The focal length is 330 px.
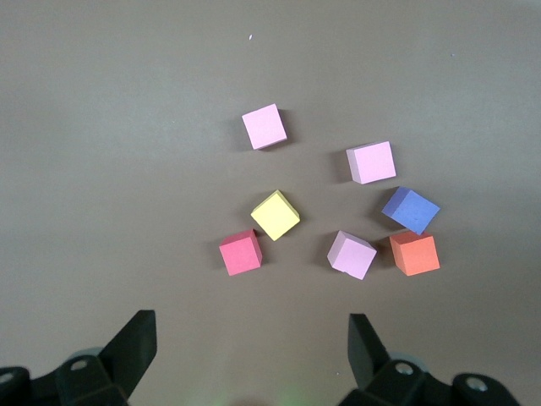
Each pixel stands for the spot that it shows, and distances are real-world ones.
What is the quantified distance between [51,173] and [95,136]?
11.8cm

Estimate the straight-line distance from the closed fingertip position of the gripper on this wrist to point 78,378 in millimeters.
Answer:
83

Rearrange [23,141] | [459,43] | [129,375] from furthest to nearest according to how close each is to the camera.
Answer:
[23,141]
[459,43]
[129,375]

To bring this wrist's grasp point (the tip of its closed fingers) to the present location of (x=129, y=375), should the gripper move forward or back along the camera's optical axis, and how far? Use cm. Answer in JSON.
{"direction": "back", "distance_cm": 3.9}

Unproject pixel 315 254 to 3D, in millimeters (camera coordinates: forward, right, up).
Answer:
(647, 84, -94)

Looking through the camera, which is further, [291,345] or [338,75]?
[291,345]

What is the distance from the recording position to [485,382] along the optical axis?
0.310 ft

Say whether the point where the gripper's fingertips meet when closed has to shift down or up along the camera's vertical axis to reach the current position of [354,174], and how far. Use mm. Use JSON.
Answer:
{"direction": "up", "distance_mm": 121}

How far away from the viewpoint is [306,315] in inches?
26.35

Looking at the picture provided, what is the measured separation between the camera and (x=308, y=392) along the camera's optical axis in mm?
698

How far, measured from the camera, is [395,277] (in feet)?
2.133

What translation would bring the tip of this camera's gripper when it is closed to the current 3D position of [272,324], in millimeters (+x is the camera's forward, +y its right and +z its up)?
(510, 9, -180)

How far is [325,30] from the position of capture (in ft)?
1.899

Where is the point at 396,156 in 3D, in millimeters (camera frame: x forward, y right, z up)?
(612, 230, 93)

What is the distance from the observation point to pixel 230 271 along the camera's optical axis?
1.955 ft

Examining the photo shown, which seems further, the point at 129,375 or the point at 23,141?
the point at 23,141

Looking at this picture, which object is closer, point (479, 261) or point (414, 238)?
point (414, 238)

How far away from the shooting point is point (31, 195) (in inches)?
25.35

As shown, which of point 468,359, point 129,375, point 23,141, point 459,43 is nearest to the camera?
point 129,375

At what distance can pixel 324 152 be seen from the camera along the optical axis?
2.016ft

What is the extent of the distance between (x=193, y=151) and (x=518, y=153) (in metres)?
0.609

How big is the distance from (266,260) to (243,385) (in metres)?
0.285

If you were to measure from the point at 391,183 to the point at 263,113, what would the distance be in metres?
0.275

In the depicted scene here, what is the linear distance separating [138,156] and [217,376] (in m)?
0.488

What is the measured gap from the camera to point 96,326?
687 mm

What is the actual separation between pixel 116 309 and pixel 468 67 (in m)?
0.828

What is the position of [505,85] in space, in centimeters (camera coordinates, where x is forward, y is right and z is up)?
(58.5, 41.9, 21.7)
